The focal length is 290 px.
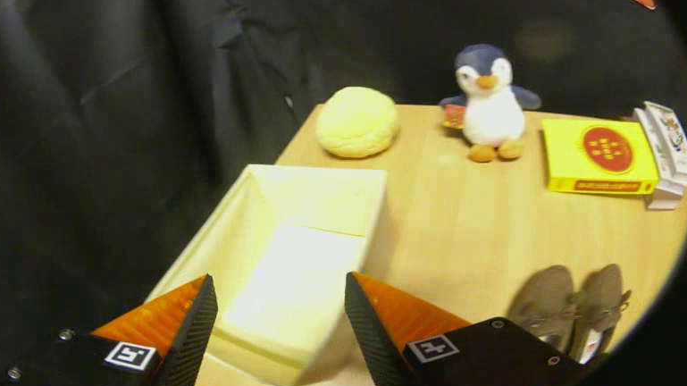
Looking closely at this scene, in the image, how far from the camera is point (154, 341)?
76mm

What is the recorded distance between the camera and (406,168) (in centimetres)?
55.2

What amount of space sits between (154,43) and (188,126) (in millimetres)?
272

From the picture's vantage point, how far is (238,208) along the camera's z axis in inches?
15.29

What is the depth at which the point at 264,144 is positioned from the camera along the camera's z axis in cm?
99.7

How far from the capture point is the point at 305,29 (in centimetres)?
76.5

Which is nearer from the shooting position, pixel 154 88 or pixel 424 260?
pixel 424 260

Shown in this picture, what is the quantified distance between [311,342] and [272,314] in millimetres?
77

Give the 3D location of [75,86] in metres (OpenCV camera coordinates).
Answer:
(-0.533, -0.239, 0.369)

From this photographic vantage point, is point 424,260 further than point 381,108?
No

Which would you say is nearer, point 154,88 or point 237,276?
point 237,276

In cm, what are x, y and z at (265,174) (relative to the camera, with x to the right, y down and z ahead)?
(-10.7, -2.9, 39.6)

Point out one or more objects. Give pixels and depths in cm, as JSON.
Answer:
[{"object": "open storage box", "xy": [283, 264], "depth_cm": 43.9}]

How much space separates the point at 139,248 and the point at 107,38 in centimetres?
58.8

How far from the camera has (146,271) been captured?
59.6cm

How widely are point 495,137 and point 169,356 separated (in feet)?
1.84

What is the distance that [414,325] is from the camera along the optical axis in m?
0.10

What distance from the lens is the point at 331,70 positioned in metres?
0.86
